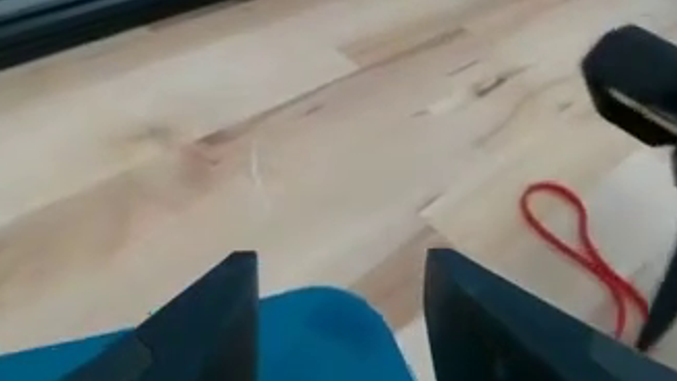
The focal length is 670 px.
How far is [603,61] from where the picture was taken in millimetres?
270

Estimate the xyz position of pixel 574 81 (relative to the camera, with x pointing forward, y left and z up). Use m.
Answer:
(0.418, -0.143, 0.067)

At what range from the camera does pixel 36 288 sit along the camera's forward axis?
250 millimetres

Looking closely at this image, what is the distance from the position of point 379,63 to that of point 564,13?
16.4cm

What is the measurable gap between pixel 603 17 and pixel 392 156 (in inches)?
9.39

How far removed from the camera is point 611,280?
1.016 ft

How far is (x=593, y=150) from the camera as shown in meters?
0.37

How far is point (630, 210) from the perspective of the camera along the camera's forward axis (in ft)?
1.13

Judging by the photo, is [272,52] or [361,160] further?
[272,52]

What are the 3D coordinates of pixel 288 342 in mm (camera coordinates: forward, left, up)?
(200, 15, -45)

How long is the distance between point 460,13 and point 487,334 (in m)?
0.40

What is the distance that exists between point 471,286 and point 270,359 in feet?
0.41

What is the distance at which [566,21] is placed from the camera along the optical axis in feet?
1.54

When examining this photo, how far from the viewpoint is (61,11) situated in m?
0.35

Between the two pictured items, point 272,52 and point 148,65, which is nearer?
point 148,65

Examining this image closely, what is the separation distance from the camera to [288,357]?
0.21 metres

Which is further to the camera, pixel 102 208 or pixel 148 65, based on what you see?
pixel 148 65

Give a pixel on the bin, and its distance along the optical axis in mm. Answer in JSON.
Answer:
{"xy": [336, 373], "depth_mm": 207}
